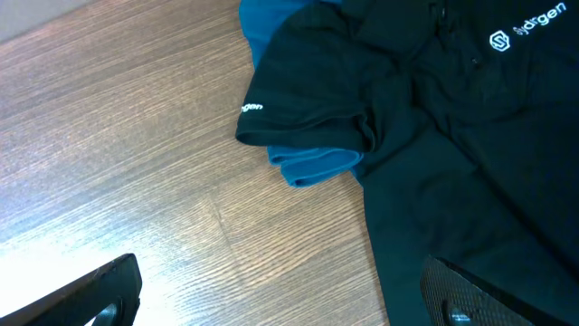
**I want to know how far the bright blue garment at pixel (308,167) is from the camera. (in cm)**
27.2 centimetres

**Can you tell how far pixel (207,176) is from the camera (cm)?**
29.4 centimetres

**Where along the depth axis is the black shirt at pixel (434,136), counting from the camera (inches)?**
10.6 inches

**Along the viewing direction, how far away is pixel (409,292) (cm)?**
25.3 centimetres

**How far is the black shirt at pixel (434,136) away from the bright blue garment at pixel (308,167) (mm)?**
121 millimetres

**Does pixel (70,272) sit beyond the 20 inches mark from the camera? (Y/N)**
N

